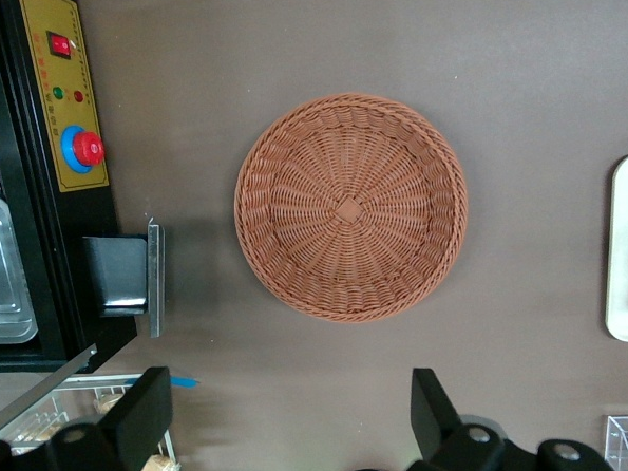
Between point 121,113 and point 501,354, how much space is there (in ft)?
2.115

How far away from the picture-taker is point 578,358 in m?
0.584

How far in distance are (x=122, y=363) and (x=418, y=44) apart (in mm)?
654

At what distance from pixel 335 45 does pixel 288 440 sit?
60.8 cm

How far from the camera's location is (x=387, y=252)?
0.562 m

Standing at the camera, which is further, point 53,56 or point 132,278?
point 132,278

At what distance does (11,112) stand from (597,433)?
2.884 ft

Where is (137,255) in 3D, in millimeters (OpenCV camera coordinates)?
(-231, 26, 542)

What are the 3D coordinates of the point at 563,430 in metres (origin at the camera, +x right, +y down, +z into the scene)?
(0.387, 0.302, 0.615)

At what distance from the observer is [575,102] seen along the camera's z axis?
19.78 inches

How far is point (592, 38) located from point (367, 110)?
0.931ft

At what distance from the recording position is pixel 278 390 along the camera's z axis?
2.149 feet

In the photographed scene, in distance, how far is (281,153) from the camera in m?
0.536

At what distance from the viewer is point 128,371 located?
0.678m

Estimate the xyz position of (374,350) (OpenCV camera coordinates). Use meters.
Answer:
(0.092, 0.174, 0.618)

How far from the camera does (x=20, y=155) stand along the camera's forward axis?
1.425 ft

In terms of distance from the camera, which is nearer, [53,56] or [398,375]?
[53,56]

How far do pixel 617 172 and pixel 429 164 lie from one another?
0.793ft

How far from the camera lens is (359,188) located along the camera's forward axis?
0.544 metres

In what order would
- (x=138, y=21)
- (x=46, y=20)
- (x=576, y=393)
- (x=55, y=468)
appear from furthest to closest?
(x=576, y=393), (x=138, y=21), (x=46, y=20), (x=55, y=468)

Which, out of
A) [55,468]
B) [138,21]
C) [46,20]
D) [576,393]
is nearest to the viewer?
[55,468]

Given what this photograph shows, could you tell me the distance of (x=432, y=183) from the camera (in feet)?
1.715

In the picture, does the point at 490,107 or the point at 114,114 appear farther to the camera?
the point at 114,114
